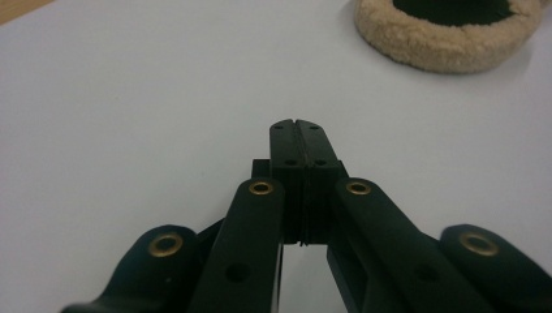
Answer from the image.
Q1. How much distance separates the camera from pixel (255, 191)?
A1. about 7.4 cm

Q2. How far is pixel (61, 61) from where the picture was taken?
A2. about 21.7 cm

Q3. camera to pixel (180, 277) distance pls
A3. about 5.3 cm

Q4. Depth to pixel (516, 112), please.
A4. about 18.6 cm

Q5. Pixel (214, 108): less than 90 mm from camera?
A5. no

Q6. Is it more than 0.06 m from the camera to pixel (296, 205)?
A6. yes

